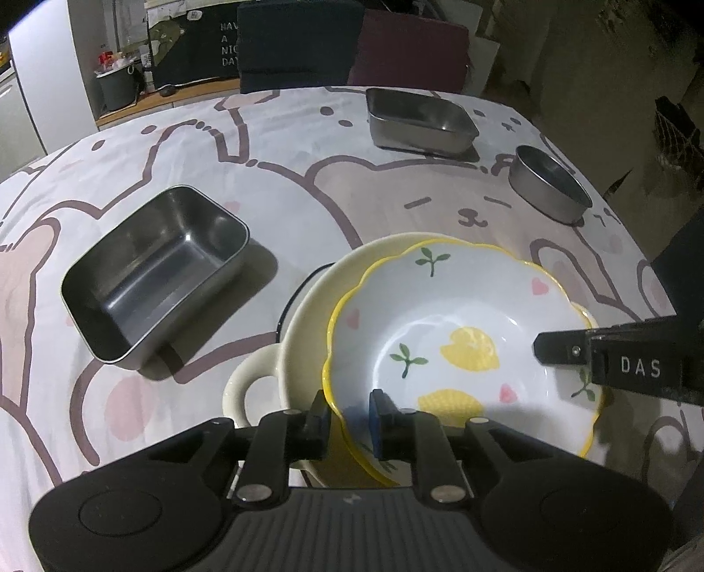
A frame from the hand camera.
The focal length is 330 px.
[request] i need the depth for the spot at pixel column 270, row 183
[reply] 30.5 cm
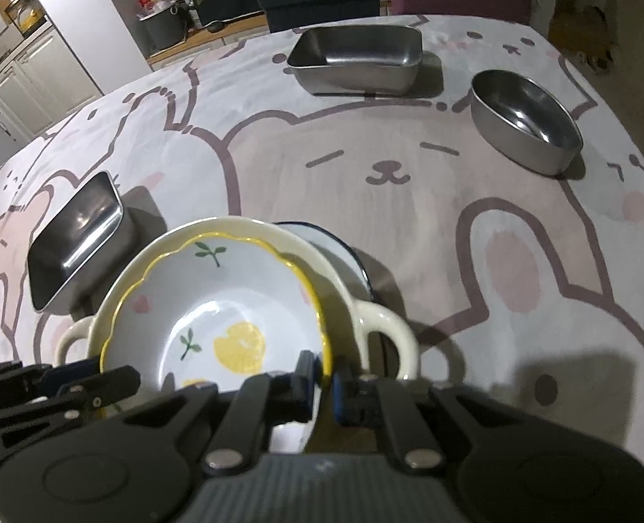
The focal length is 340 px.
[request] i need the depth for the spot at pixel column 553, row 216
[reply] 23.0 cm
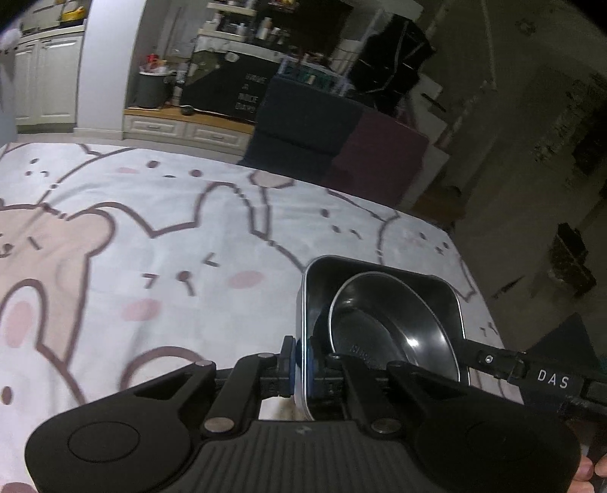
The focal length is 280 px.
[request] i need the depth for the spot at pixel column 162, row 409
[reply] 6.2 cm
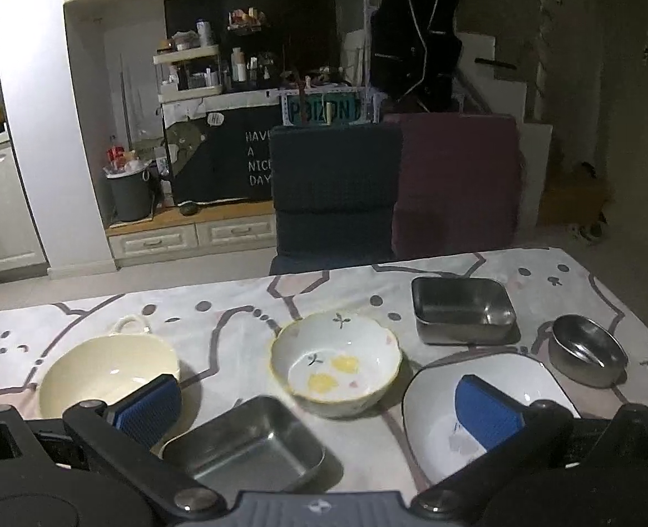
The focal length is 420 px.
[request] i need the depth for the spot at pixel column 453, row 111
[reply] 202.8 cm
